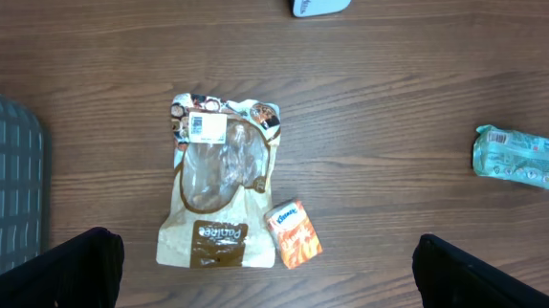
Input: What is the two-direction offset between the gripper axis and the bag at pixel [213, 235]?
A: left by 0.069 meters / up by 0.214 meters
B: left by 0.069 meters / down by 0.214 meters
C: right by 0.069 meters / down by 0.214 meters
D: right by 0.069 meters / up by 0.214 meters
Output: B
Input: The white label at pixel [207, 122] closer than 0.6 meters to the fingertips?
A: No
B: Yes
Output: B
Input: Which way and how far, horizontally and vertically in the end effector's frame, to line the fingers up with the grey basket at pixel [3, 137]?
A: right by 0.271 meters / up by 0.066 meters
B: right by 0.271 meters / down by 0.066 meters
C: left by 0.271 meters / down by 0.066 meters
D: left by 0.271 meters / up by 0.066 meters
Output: C
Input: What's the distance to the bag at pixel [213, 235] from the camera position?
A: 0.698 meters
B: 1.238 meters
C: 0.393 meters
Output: C
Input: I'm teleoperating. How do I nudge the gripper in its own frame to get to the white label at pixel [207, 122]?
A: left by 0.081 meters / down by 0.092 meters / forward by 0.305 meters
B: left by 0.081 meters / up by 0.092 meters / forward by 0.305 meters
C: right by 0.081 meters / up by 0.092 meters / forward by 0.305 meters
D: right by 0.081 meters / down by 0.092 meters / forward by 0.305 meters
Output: A
